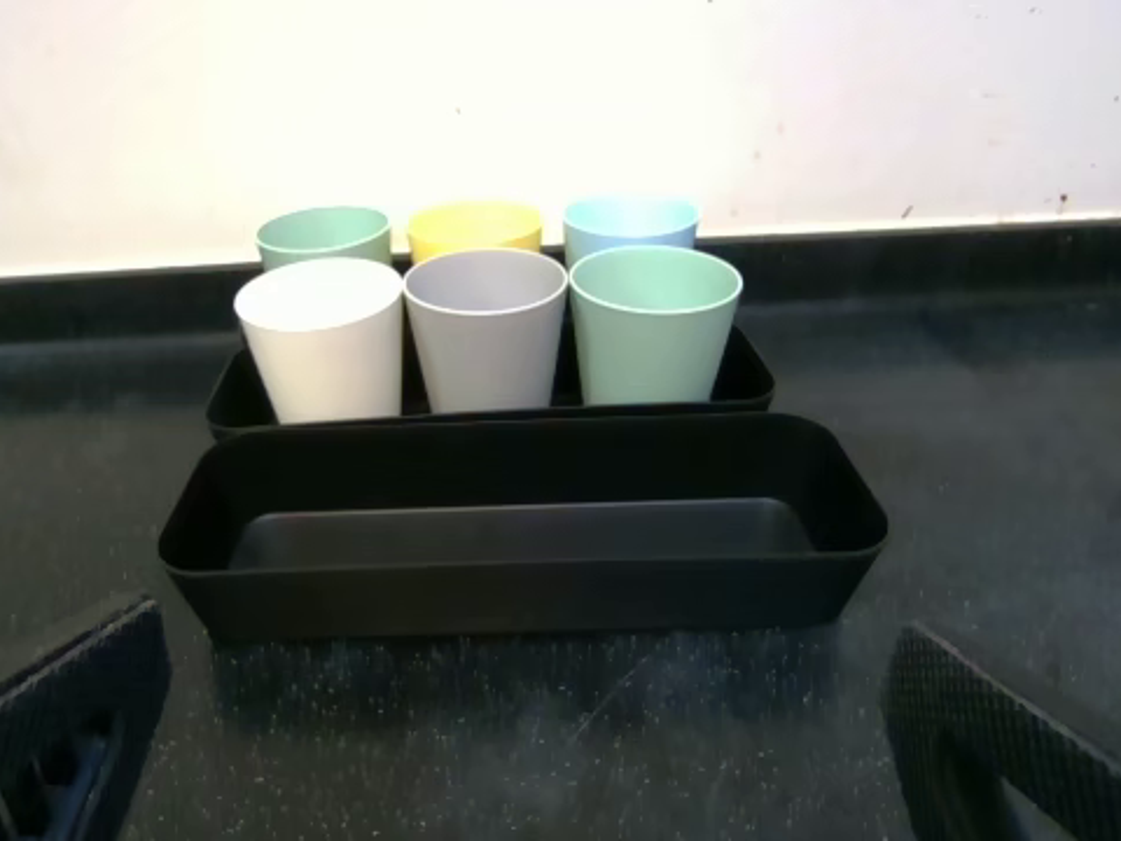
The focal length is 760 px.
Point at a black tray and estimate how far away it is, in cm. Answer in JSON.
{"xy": [680, 522], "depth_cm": 33.0}
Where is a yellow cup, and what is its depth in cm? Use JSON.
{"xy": [472, 218], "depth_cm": 42.0}
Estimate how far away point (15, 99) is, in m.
0.425
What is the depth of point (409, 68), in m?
0.423
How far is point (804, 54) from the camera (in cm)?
42.7
